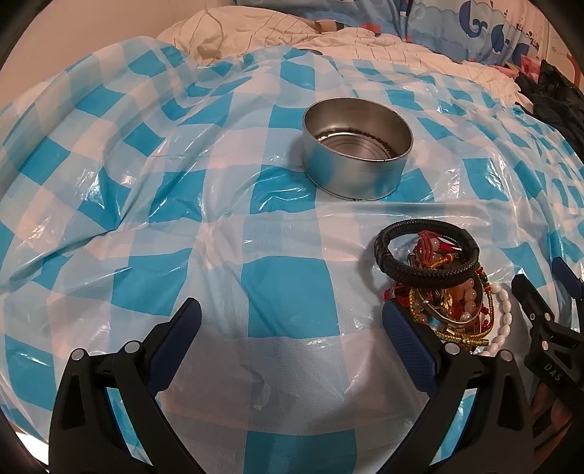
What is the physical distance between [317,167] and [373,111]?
0.093 m

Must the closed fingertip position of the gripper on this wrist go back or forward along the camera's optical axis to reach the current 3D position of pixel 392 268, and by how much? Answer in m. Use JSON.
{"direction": "back", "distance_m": 0.018}

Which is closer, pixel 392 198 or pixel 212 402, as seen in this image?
pixel 212 402

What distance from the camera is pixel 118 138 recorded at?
18.6 cm

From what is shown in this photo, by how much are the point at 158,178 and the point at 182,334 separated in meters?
0.160

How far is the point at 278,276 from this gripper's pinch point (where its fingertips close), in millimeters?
15

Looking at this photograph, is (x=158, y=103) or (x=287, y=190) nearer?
(x=287, y=190)

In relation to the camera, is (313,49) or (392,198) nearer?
(392,198)

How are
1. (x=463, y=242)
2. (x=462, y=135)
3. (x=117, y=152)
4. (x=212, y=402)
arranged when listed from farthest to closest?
1. (x=462, y=135)
2. (x=117, y=152)
3. (x=463, y=242)
4. (x=212, y=402)

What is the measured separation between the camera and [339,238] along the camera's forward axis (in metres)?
0.158

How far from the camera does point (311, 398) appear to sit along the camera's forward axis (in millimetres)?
92

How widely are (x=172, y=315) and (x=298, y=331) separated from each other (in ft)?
0.254

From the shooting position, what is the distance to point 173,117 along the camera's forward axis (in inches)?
11.48

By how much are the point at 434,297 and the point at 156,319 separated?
16.7 centimetres

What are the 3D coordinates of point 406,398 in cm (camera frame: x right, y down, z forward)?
(6.1, 8.4, 8.4)

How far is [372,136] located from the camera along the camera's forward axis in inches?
7.96

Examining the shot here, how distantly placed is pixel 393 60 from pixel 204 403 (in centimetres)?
83.3

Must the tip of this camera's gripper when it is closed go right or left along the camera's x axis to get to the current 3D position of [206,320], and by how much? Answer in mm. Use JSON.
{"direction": "left", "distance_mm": 48}

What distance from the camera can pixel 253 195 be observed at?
0.622 feet

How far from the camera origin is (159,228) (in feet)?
0.574

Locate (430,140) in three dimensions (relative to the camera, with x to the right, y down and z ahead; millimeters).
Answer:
(172, -120, 218)

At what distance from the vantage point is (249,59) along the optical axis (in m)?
0.384

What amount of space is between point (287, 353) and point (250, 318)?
0.095 feet

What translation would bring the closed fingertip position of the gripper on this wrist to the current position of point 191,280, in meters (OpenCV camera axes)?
(-0.063, -0.007, 0.004)

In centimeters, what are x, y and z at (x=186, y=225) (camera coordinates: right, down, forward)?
(-8.9, -1.0, 18.1)

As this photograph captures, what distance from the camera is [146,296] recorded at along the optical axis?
0.407 feet

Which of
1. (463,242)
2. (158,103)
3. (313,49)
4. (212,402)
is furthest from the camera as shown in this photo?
(313,49)
